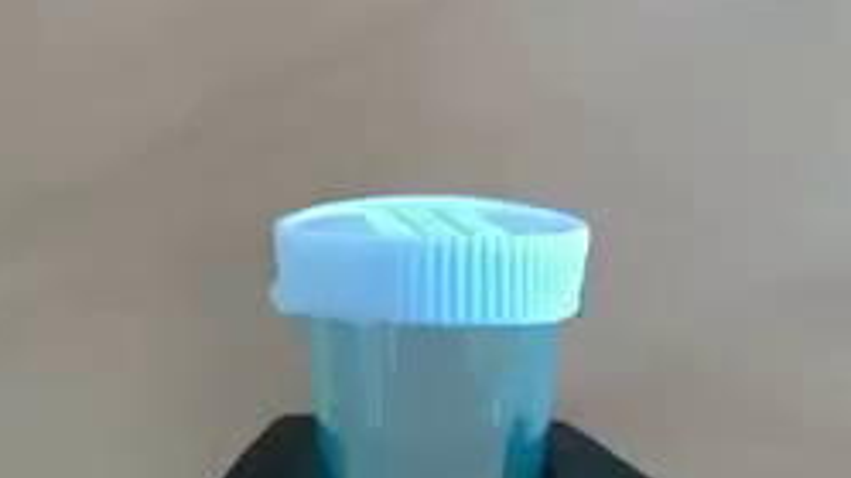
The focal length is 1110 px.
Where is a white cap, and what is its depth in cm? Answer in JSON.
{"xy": [435, 261], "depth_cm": 8.7}
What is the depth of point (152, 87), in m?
0.13
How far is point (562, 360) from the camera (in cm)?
13.4
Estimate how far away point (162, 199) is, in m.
0.13
